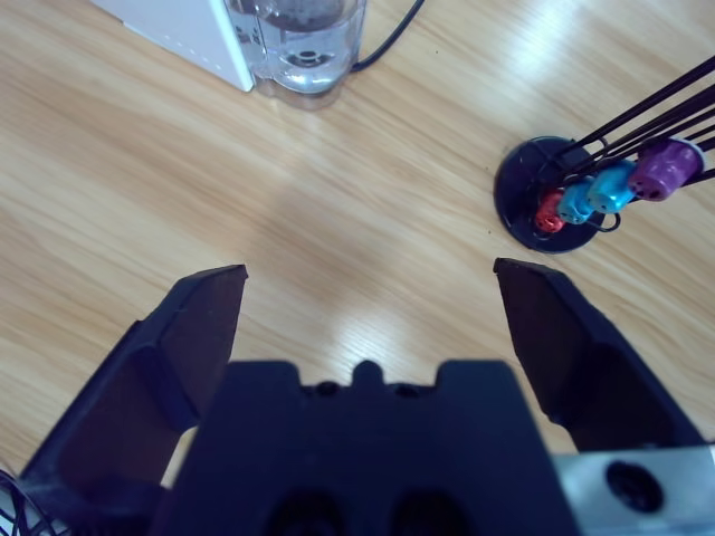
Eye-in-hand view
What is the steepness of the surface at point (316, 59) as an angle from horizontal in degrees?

86 deg

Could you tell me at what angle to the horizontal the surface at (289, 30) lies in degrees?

87 deg

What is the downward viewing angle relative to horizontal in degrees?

83 deg

